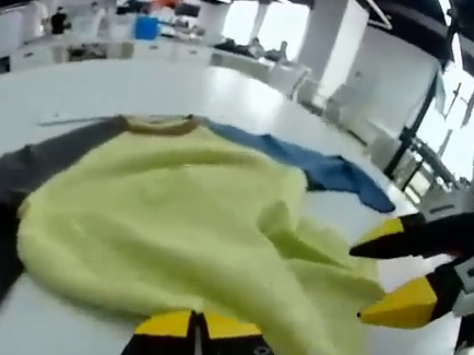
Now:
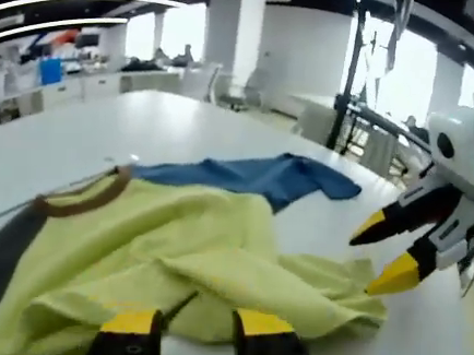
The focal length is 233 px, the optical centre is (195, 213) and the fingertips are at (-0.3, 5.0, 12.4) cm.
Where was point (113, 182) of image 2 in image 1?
[184, 123]
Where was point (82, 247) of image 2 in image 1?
[143, 156]
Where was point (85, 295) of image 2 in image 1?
[129, 189]
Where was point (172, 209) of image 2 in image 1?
[223, 155]
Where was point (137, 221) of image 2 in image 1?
[192, 153]
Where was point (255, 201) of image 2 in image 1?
[294, 172]
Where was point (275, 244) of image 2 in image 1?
[301, 211]
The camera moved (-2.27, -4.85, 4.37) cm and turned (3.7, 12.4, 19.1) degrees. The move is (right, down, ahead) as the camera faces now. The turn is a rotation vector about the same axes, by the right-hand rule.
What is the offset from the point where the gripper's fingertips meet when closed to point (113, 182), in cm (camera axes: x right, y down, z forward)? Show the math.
Match in image 1: (184, 123)
Lens distortion: too large to triangulate
Depth by eye ~ 27.4 cm
Right of the camera ~ -10.2 cm
Down from the camera ~ -3.7 cm
From the fingertips = (right, down, depth) - fingertips = (-10.2, -3.7, 27.4) - (-0.3, 5.0, 12.4) = (-9.9, -8.7, 15.0) cm
Between the fingers? no
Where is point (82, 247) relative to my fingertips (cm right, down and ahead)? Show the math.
Match in image 1: (143, 156)
Lens distortion: too large to triangulate
Depth by eye ~ 18.8 cm
Right of the camera ~ -10.0 cm
Down from the camera ~ 3.1 cm
From the fingertips = (right, down, depth) - fingertips = (-10.0, 3.1, 18.8) - (-0.3, 5.0, 12.4) = (-9.7, -1.9, 6.4) cm
Between the fingers? no
